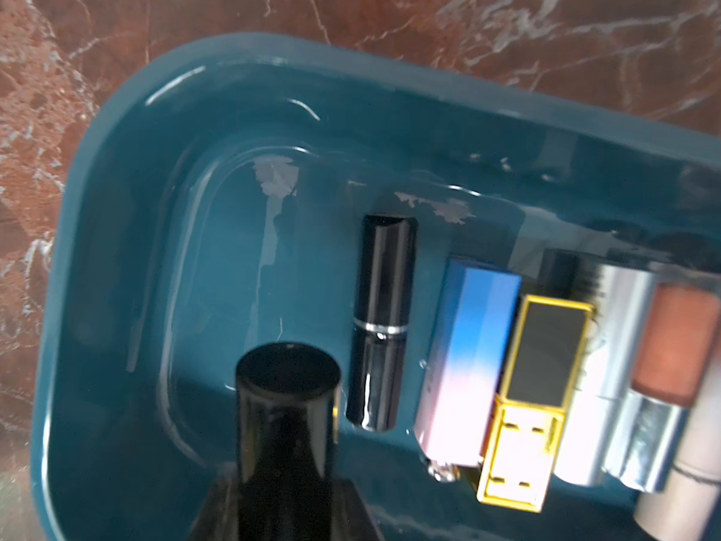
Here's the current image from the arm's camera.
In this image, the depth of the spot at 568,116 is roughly 10 cm.
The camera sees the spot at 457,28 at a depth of 16 cm.
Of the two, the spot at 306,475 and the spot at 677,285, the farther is the spot at 677,285.
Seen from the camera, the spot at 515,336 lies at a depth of 16 cm.
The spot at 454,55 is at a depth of 16 cm.
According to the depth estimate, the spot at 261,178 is 15 cm from the camera.
